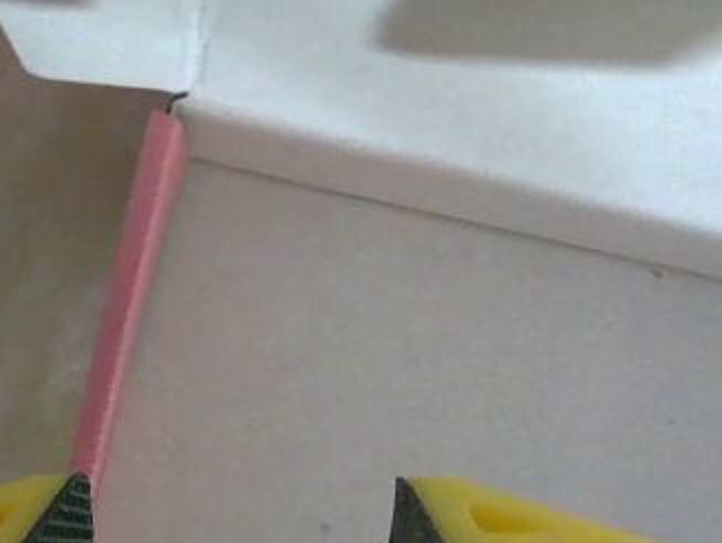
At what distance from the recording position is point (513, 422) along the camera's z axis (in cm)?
19.3

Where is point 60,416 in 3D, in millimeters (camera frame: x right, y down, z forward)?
(-59, 29, 168)

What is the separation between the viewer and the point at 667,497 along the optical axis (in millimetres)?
204

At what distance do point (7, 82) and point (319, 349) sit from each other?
0.082m

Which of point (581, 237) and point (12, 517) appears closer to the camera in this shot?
point (12, 517)

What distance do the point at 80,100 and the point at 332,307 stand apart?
66 mm

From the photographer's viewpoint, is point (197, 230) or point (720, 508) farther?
point (720, 508)

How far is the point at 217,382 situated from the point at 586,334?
0.080m

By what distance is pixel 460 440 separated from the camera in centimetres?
19.0

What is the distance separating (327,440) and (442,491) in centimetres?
9.7

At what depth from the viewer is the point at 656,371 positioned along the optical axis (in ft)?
0.662

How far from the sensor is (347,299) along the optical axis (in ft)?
0.596

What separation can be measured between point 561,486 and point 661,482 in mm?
23

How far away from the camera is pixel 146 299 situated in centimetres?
17.0

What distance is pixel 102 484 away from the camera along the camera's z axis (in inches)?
6.72

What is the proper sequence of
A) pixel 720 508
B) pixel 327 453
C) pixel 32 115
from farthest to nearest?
pixel 720 508, pixel 327 453, pixel 32 115

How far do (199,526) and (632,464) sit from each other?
0.094 meters

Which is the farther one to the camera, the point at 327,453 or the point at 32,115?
the point at 327,453

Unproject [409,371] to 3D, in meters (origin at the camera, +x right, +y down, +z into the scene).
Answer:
(0.009, 0.021, 0.186)

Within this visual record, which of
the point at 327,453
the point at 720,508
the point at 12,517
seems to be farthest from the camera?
the point at 720,508

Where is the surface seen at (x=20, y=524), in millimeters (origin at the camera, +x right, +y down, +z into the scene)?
(-30, 22, 75)

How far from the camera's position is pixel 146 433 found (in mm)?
172

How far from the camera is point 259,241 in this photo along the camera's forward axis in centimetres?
17.6
